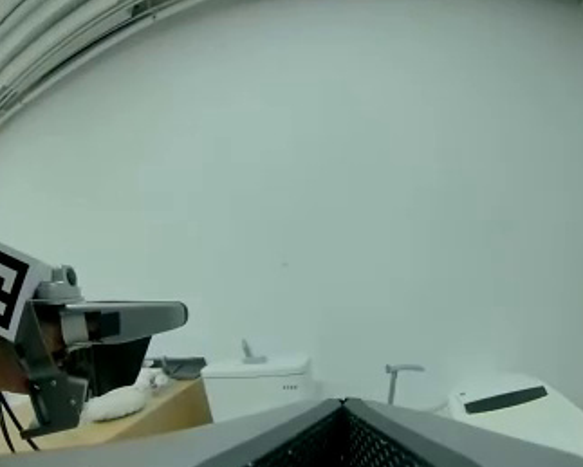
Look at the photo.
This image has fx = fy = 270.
What's farther from the viewpoint: the surface at (275, 128) or the surface at (506, 287)? Answer in JSON.
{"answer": "surface at (275, 128)"}

How far is the surface at (365, 318) located from the surface at (453, 325)? Give it in cm. Answer in JSON.
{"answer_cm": 32.7}

Guess how far the surface at (455, 78) is from the lens. Give it in cm. Answer in JSON.
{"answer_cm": 94.3}

Compare the depth of the surface at (186, 76) and the surface at (453, 325); which is closer to the camera? Answer in JSON.
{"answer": "surface at (453, 325)"}

How far does the camera sit from the surface at (331, 386)? Give it in cm. Answer in JSON.
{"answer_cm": 88.8}

Find the depth of the surface at (365, 318). Give it in cm. Answer in JSON.
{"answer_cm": 89.3}

Tell me the distance between the surface at (186, 76) and the surface at (275, 128). Give it in cm. Answer in JSON.
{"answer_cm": 55.9}

